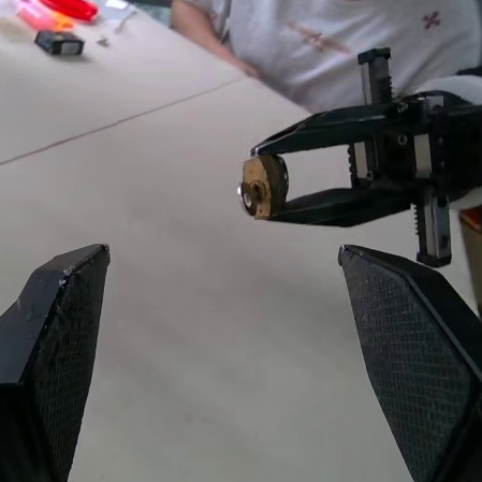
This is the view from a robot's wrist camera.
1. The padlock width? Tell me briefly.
Somewhere near 0.8 in.
